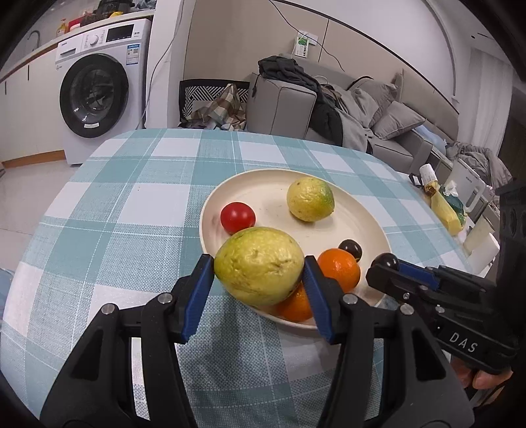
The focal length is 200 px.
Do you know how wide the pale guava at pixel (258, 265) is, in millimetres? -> 46 mm
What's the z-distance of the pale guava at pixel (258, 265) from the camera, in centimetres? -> 9.8 cm
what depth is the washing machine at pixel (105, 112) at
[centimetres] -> 79.1 cm
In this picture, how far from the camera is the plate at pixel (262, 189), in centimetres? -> 24.8 cm
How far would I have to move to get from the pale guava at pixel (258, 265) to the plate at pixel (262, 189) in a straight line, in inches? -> 6.2 in
